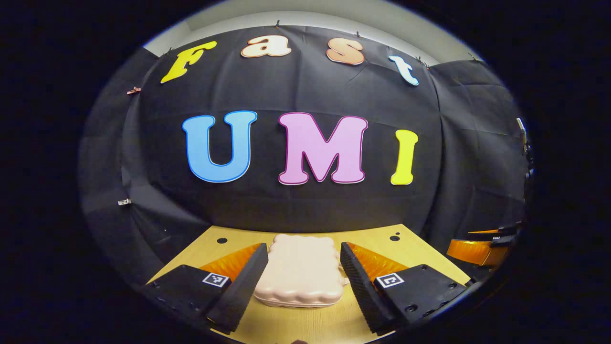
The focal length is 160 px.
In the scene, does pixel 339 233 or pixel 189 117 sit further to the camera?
pixel 339 233

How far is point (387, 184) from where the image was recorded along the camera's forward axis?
667mm

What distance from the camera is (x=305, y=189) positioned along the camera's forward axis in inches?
25.18

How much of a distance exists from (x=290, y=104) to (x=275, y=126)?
0.12m

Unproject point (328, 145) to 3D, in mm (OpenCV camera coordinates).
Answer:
(94, -137, 589)

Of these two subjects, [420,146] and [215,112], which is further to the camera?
[420,146]

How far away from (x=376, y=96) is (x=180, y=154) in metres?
0.95

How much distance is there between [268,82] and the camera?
512 mm

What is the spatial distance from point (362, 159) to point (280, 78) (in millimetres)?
529

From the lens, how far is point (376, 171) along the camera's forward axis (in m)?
0.64

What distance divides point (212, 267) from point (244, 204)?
60.1cm

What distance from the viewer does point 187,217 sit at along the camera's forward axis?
0.64 m

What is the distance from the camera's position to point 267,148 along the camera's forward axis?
1.890ft

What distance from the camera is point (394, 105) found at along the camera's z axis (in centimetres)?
56.9

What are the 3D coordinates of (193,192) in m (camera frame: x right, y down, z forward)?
(-0.541, 0.090, 0.598)

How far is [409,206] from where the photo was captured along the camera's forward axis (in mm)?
723

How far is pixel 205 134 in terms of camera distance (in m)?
0.52

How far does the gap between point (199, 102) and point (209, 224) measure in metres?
0.70

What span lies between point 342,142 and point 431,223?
2.825ft

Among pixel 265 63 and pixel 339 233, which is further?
pixel 339 233

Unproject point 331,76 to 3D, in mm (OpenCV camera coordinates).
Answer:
(113, -489, 527)
